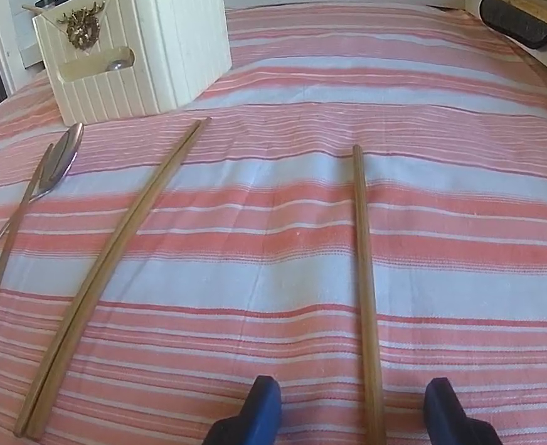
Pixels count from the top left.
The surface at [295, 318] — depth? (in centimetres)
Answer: 13.9
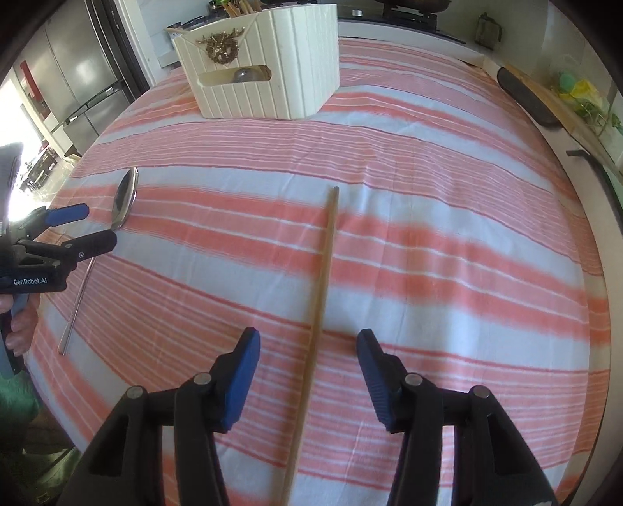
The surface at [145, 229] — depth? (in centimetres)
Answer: 17.1
